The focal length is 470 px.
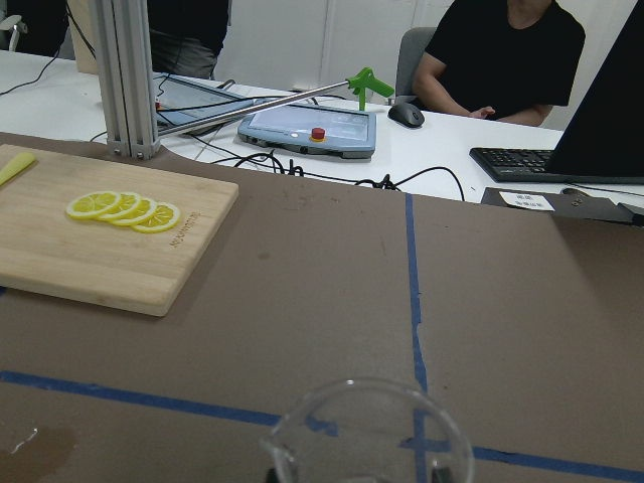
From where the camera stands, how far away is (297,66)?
2474 millimetres

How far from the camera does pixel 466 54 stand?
5.086 feet

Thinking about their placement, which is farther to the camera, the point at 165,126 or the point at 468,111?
the point at 468,111

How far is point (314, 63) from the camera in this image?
2.456 meters

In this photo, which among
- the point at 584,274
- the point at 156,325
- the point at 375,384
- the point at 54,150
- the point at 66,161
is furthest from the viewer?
the point at 54,150

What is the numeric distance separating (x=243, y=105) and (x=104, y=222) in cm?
65.6

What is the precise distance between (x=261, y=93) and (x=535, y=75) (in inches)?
35.64

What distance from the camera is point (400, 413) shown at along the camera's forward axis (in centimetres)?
36.6

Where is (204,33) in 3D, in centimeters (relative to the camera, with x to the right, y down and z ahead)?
(-38.9, -67.8, 152.9)

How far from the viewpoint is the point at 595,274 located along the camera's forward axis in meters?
0.569

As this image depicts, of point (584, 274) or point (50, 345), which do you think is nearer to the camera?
point (50, 345)

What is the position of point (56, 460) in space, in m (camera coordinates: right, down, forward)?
(-0.181, 0.150, 0.315)

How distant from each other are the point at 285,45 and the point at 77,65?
1.373 metres

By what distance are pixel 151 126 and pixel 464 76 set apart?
1243mm

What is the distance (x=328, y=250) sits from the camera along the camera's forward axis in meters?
0.548

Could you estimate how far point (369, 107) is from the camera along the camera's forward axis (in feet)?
4.138

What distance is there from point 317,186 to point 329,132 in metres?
0.391

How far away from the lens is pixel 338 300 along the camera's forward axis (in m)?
0.478

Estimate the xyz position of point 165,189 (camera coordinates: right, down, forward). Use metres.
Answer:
(-0.196, -0.063, 0.579)

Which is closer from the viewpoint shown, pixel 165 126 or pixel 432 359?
pixel 432 359

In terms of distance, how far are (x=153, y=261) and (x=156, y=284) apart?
3.6 cm

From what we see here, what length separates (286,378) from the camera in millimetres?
392

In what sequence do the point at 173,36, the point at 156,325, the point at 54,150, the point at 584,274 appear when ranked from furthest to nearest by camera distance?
the point at 173,36 > the point at 54,150 > the point at 584,274 > the point at 156,325
